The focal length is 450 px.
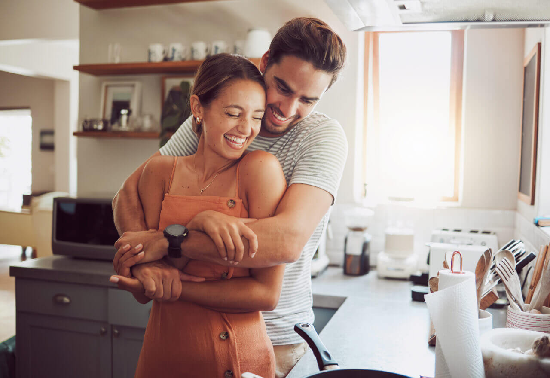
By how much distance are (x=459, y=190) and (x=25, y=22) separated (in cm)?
481

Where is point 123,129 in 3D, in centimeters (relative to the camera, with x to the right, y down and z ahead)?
(-106, -42, 315)

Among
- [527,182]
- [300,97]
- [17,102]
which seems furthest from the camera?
[17,102]

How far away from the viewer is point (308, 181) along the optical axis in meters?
1.12

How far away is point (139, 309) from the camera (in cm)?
235

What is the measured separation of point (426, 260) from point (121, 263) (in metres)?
2.09

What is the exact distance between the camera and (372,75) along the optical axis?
302cm

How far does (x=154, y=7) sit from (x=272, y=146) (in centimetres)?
236

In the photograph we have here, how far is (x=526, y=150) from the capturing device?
7.52ft

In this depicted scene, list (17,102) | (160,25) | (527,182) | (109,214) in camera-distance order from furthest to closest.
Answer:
(17,102)
(160,25)
(109,214)
(527,182)

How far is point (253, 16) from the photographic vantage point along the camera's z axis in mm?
2998

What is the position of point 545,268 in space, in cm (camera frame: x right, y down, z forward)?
(73, 22, 122)

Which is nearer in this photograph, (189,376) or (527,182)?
(189,376)

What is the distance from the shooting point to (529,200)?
209 cm

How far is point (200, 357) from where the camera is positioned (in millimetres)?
1018

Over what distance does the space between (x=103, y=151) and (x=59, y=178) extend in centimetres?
572

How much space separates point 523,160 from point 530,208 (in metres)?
0.38

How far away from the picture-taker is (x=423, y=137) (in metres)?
2.91

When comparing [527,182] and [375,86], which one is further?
[375,86]

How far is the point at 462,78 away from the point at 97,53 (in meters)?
2.60

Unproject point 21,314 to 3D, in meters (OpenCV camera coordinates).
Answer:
(-1.46, 0.72, 2.59)

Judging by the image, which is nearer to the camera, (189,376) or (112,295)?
(189,376)

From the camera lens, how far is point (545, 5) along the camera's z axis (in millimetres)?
1065
